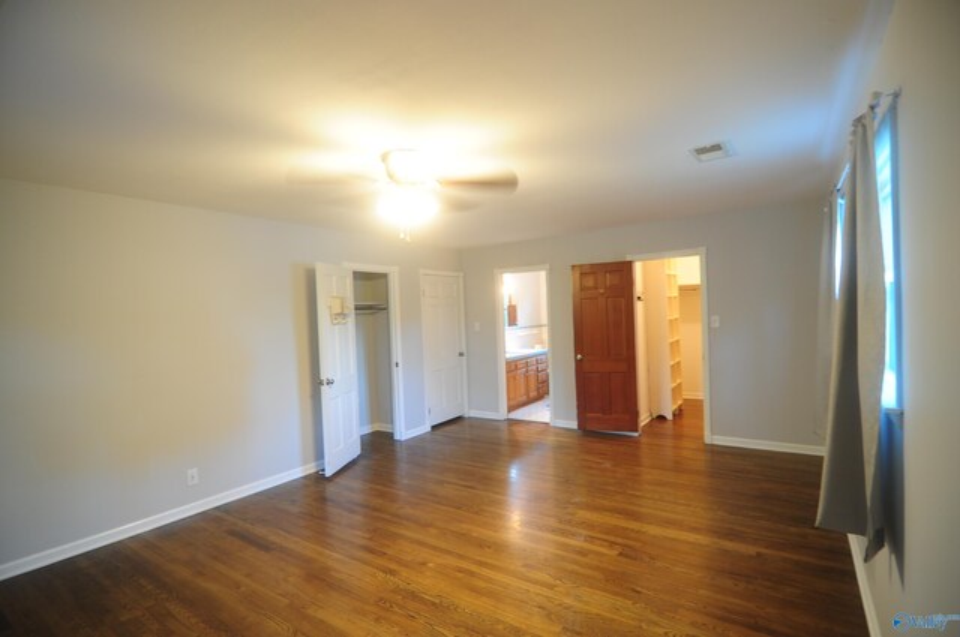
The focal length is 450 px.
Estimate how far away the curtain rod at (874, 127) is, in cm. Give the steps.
Endpoints: (900, 88), (837, 195)
Real size ≈ 42.2 cm
Size in the image = √((900 - 837)² + (195 - 88)²) = 124 px
Distance from the camera = focal length × real size / size in the image = 450 × 42.2 / 124 = 153.1 cm
